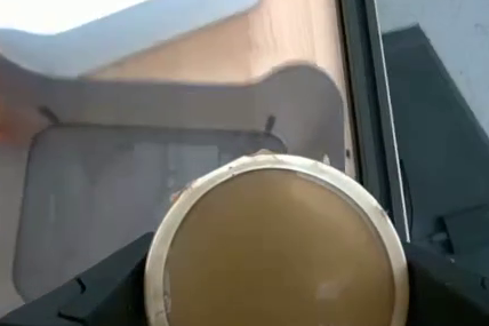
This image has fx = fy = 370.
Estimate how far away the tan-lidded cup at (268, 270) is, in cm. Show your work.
Real size ≈ 5.7 cm
Opposite edges: (146, 270), (406, 270)
Size in pixels = 406 - 146 = 260 px
Distance from the camera = focal length · real size / size in pixels = 370 · 5.7 / 260 = 8.1 cm
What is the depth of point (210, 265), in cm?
7.9
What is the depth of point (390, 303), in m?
0.079
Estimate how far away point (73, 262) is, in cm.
23.3
